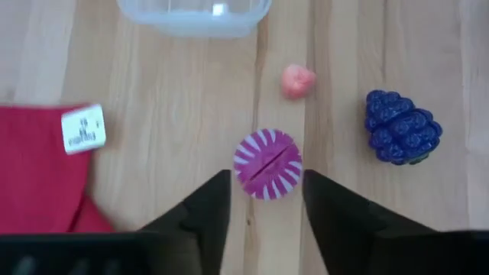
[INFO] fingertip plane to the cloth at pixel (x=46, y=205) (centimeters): 8.4
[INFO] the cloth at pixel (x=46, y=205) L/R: left
